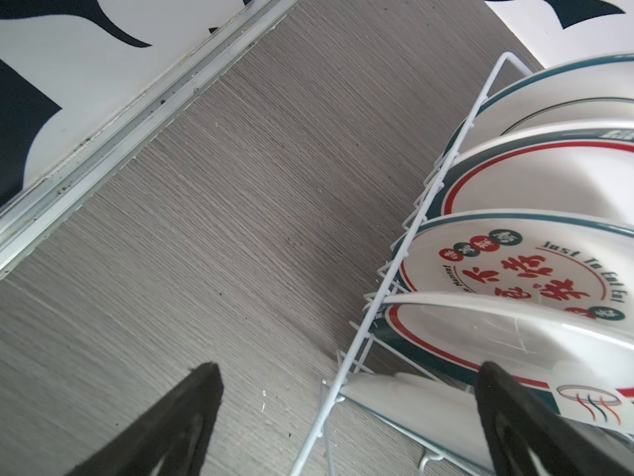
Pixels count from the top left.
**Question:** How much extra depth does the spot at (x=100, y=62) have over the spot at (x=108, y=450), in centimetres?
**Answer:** Around 18cm deeper.

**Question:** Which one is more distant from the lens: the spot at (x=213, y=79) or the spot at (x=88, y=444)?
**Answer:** the spot at (x=213, y=79)

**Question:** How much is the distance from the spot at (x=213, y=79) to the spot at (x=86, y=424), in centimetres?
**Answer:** My estimate is 30cm.

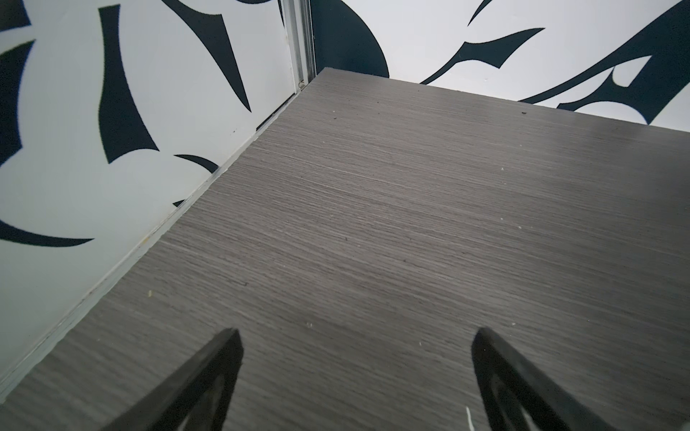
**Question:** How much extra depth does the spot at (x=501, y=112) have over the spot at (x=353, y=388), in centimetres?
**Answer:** Around 20cm deeper.

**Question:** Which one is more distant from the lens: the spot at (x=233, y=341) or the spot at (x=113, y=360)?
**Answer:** the spot at (x=113, y=360)

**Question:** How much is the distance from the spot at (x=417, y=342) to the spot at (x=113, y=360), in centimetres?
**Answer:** My estimate is 19cm.

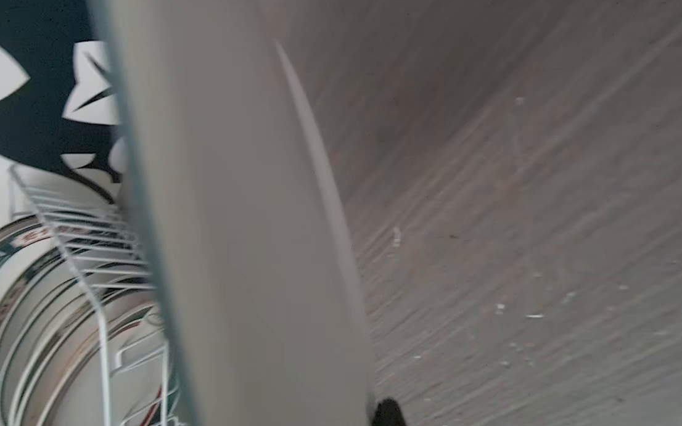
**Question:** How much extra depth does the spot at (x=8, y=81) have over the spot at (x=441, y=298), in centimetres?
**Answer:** Around 19cm deeper.

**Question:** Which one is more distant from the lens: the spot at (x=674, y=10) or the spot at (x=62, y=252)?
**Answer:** the spot at (x=62, y=252)

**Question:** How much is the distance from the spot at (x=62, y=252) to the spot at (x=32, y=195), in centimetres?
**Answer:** My estimate is 25cm.

